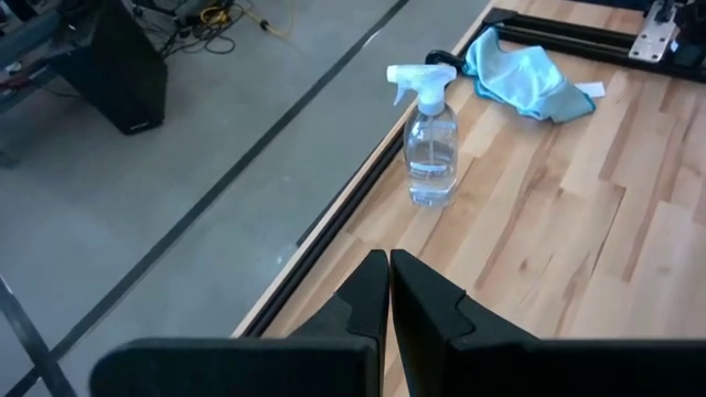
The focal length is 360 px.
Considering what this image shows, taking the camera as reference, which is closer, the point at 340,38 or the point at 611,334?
the point at 611,334

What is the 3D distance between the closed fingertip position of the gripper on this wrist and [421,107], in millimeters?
374

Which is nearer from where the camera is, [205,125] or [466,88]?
[466,88]

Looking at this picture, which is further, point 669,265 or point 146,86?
point 146,86

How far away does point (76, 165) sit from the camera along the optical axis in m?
2.17

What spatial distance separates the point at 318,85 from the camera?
2.18 metres

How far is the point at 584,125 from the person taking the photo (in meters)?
0.64

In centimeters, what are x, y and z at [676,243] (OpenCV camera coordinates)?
(45.7, 5.8, 50.4)

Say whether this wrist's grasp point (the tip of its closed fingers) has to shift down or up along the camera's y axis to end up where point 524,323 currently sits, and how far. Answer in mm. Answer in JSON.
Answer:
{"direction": "down", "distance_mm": 147}

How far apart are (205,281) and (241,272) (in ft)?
0.55

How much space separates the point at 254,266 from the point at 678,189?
144.4 centimetres

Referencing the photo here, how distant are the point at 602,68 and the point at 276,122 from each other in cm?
166.9

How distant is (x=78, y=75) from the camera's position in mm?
1842

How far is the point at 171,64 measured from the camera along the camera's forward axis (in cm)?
257.3

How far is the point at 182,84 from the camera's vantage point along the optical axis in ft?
7.94

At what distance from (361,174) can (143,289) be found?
1460 millimetres

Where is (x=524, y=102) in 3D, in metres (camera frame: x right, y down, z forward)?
(0.306, -0.183, 0.647)

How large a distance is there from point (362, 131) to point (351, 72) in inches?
20.07

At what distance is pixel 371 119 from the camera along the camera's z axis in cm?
194.8

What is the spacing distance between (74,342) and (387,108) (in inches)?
73.06

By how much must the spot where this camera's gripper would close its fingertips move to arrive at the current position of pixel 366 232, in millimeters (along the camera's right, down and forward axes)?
(8, 31, 491)

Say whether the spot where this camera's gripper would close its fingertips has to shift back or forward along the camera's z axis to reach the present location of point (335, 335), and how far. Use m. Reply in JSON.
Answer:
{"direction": "back", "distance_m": 0.052}

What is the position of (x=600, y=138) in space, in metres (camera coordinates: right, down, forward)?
(0.425, -0.111, 0.616)

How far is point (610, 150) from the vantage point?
60.0cm

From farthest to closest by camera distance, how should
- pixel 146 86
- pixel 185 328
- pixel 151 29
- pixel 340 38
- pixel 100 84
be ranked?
pixel 151 29
pixel 340 38
pixel 146 86
pixel 100 84
pixel 185 328

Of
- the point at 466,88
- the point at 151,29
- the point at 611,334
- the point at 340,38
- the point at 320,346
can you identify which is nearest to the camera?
the point at 320,346

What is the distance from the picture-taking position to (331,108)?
2044 mm
